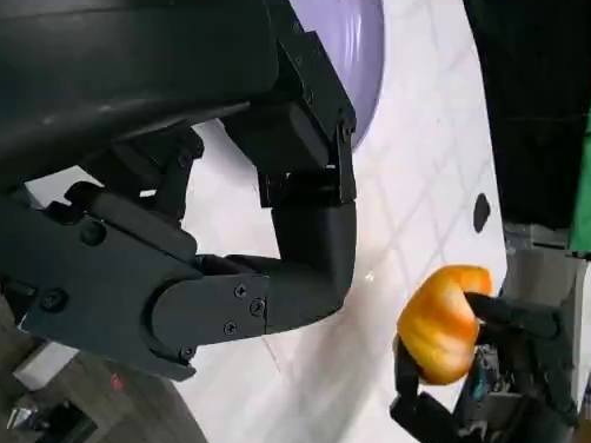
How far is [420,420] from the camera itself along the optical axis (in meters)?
0.333

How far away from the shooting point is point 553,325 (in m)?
0.317

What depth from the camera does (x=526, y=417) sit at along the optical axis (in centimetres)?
29.4

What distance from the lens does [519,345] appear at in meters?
0.319

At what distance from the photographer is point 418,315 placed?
0.330 meters
